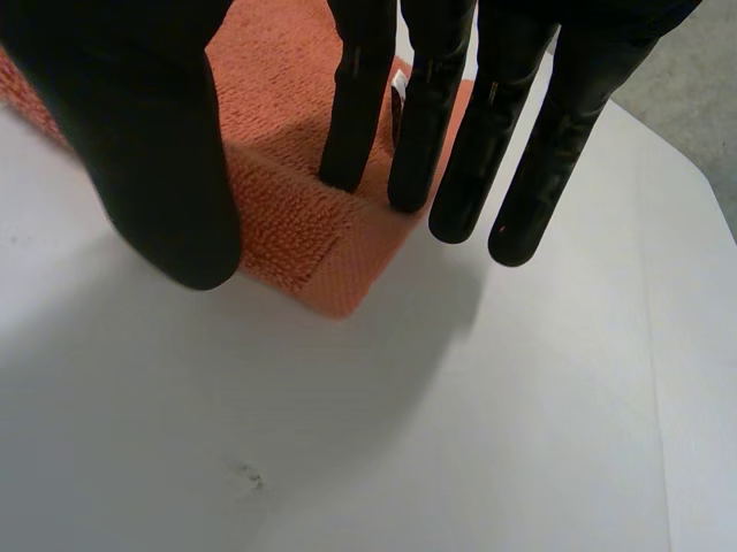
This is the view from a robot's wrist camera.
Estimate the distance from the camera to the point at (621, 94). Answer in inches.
22.8 inches
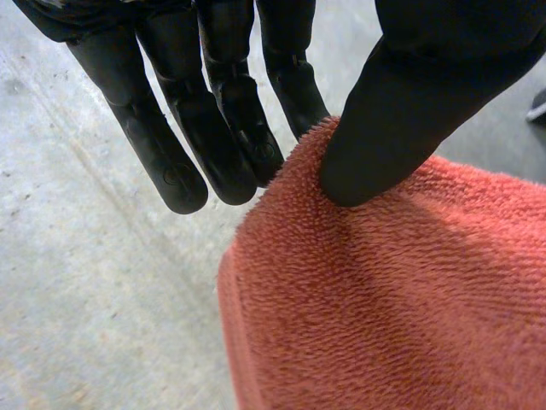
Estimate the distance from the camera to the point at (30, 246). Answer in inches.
25.5 inches
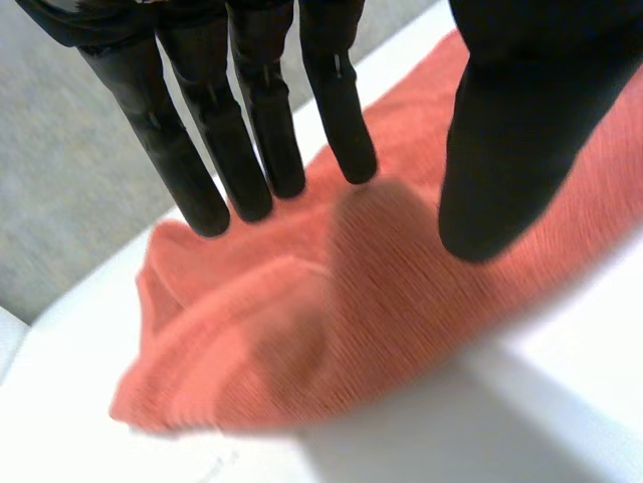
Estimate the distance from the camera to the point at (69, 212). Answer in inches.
24.9 inches
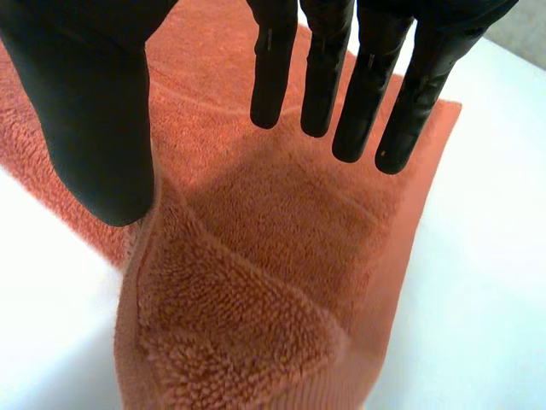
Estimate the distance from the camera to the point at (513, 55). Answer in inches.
21.7 inches
